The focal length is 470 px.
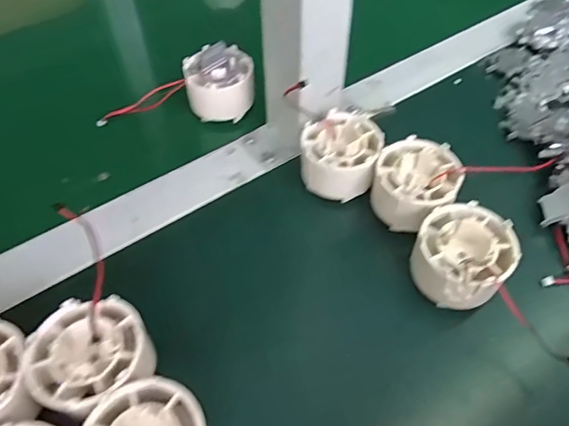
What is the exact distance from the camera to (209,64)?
35.5 centimetres

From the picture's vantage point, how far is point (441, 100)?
0.388 meters

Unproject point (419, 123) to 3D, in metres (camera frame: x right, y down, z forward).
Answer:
(0.110, -0.073, 0.377)

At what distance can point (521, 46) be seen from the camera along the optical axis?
41.2 centimetres

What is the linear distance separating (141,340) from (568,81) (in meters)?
0.379

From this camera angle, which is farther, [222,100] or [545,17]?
[545,17]

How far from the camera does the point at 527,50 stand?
0.407 m

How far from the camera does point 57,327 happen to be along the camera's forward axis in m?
0.232

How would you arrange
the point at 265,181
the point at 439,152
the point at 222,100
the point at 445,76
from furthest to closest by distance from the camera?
1. the point at 445,76
2. the point at 222,100
3. the point at 265,181
4. the point at 439,152

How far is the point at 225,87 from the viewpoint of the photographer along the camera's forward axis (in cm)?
34.7

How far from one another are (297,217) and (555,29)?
0.989 ft

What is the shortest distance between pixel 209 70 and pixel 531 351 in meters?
0.287

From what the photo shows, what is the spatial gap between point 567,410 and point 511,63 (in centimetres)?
28.2

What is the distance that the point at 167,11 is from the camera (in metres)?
0.673

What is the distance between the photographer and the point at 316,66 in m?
0.298

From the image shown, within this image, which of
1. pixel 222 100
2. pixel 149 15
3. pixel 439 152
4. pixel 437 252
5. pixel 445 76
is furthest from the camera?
pixel 149 15

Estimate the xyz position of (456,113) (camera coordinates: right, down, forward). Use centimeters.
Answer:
(14.1, -8.2, 37.9)

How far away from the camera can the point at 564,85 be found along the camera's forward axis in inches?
14.76

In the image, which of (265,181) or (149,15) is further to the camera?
(149,15)

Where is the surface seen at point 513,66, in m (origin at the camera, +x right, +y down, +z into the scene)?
(0.198, -0.126, 0.395)

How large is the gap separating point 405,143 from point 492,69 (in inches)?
6.61

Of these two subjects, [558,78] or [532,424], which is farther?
[558,78]

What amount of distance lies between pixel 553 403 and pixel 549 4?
1.293 ft
